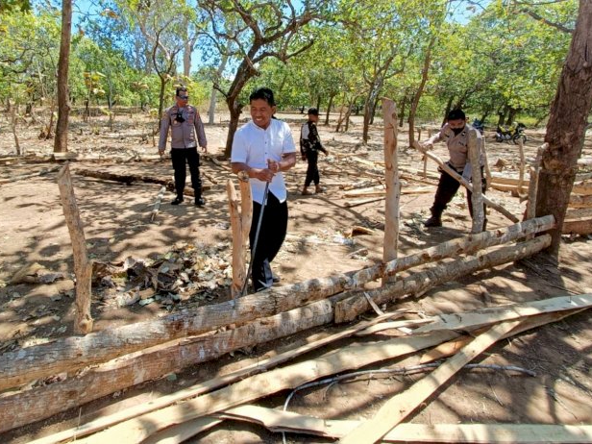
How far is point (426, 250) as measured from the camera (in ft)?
11.8

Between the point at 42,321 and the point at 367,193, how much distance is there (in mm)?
5922

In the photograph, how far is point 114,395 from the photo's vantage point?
222cm

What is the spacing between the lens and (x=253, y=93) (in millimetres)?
2816

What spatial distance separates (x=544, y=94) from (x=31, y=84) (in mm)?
22143

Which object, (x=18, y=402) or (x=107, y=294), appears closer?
(x=18, y=402)

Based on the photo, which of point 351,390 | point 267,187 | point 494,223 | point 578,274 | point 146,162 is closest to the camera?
point 351,390

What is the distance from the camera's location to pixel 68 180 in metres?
2.05

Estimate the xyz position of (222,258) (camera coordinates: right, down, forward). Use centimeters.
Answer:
(-87, 42, 430)

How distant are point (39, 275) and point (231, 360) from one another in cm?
238

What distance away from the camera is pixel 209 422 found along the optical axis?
2.02 m

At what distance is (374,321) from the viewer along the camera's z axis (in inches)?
115

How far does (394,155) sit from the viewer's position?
3.12 metres

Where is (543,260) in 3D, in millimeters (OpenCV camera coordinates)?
(2849, 450, 4483)

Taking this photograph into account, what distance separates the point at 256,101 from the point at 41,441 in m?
2.47

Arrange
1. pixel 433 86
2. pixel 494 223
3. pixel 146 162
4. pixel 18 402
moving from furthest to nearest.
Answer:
pixel 433 86 → pixel 146 162 → pixel 494 223 → pixel 18 402

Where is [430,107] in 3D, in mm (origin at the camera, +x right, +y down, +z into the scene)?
(11810, -10177, 33698)

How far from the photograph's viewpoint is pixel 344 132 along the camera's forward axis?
2375cm

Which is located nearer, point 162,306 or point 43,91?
point 162,306

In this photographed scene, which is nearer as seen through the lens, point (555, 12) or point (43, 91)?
point (555, 12)

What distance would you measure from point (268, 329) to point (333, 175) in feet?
24.3

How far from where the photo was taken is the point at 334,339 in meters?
2.73

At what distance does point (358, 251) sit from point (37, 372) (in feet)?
11.5
